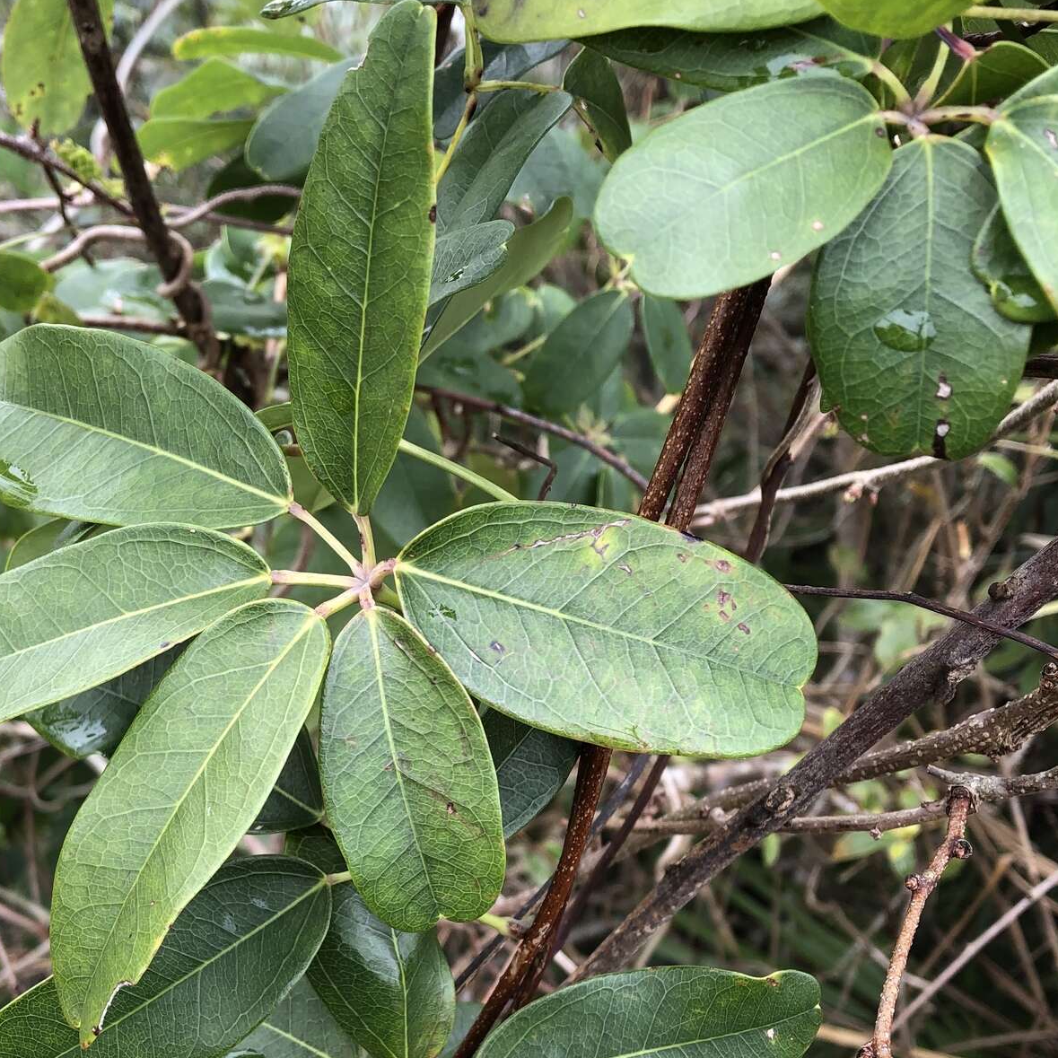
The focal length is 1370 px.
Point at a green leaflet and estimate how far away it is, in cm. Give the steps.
Position in the image: (365, 260)
Edges: (339, 499), (395, 6)
Apparent size = sqrt((395 - 339)^2 + (499 - 6)^2) = 496 px
True size: about 9.5 cm
Distance from the camera = focal length * true size / apparent size = 1370 * 9.5 / 496 = 26.2 cm
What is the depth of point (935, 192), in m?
0.257
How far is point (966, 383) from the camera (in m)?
0.255
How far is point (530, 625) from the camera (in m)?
0.269
